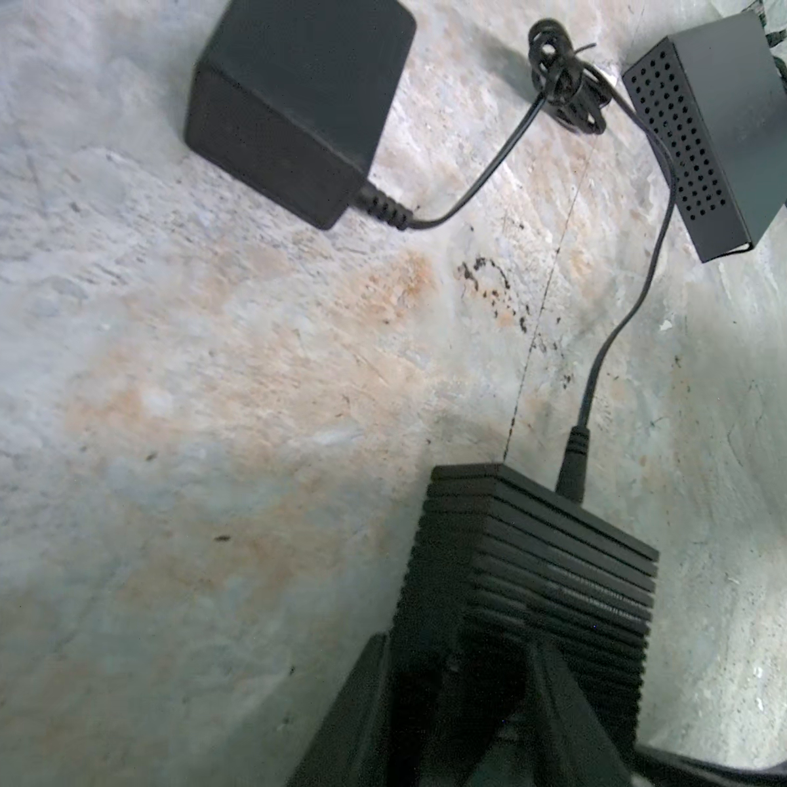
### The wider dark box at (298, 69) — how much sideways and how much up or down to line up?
Left: 3.0 centimeters / up: 10.4 centimeters

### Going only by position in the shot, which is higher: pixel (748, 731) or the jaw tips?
The jaw tips

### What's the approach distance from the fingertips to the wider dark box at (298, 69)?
Approx. 4.8 centimeters

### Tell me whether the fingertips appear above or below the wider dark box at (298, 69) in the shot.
Below

